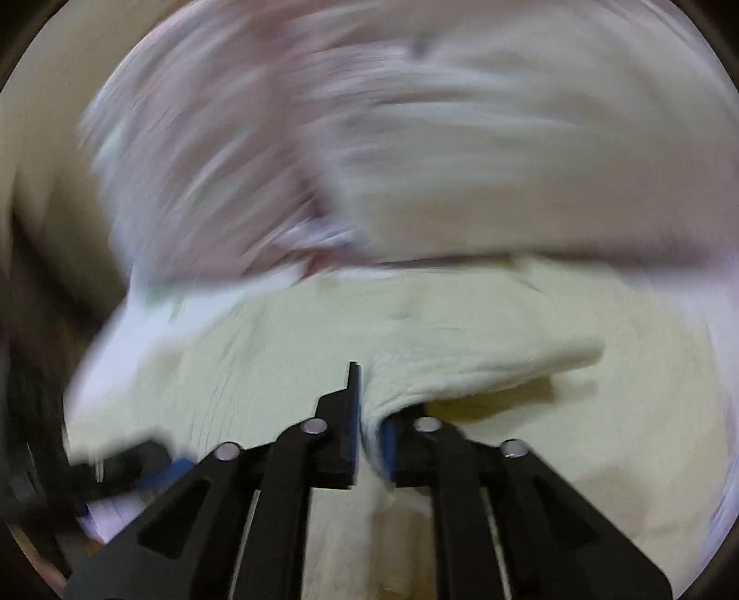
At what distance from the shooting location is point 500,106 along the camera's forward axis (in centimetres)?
13.2

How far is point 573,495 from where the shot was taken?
0.042 metres

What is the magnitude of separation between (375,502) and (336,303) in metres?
0.170

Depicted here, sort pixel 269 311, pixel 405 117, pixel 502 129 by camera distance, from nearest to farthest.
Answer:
pixel 502 129, pixel 405 117, pixel 269 311

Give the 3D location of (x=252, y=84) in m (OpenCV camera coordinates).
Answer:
(-0.104, -0.196, 0.185)

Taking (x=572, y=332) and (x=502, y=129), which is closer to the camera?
(x=502, y=129)

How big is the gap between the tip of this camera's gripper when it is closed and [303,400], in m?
0.086

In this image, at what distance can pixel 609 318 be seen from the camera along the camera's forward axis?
0.530 feet

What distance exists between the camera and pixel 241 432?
18.3cm

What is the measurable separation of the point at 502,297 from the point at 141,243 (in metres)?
0.450

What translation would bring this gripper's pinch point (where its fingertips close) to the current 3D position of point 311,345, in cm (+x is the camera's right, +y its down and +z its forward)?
(-4.6, -0.1, 9.6)

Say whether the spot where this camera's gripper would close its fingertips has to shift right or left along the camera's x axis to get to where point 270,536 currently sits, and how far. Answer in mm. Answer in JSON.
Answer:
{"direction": "left", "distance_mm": 21}

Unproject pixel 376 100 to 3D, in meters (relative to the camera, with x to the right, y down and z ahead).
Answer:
(0.006, -0.139, 0.161)

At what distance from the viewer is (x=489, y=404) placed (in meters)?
0.157

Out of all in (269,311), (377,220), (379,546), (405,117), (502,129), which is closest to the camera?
(379,546)

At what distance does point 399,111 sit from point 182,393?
0.301 m

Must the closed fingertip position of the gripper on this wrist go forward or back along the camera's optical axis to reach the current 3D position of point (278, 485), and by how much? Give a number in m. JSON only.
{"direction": "back", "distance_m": 0.075}

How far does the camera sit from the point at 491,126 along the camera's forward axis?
0.142m

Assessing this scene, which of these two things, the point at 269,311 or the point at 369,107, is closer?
the point at 369,107

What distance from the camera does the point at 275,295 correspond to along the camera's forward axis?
0.919 ft

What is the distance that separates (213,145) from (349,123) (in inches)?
5.43

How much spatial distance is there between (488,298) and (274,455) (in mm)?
195

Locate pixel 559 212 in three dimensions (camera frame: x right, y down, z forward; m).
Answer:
(0.135, -0.063, 0.160)

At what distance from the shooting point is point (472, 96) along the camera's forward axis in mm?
136

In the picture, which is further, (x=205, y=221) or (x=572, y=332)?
(x=205, y=221)

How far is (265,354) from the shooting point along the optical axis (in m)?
0.231

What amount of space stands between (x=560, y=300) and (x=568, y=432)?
105mm
